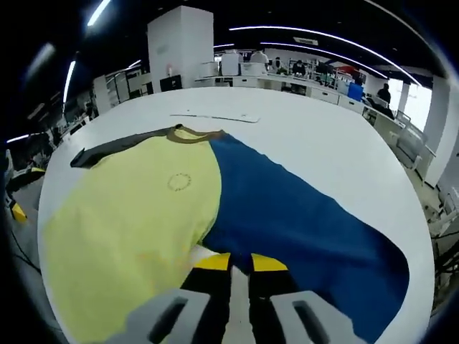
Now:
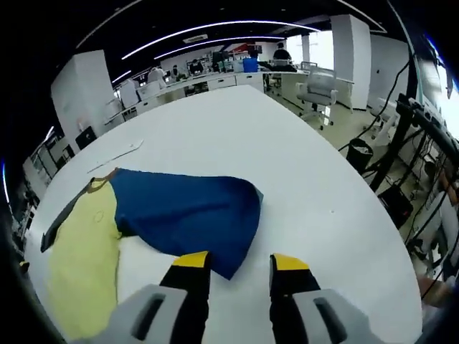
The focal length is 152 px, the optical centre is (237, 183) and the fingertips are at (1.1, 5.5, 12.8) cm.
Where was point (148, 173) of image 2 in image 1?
[275, 164]
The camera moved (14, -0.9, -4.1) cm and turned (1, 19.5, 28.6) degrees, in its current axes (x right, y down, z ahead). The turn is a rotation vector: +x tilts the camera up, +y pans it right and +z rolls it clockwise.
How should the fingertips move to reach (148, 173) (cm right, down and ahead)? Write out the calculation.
Same point in image 1: (275, 164)
Lens distortion: too large to triangulate
Estimated depth ~ 25.7 cm
Right of the camera ~ -17.2 cm
Down from the camera ~ -2.0 cm
Offset = (right, down, depth) - fingertips = (-17.2, -2.0, 25.7) - (1.1, 5.5, 12.8) = (-18.3, -7.5, 12.9) cm
Between the fingers? no
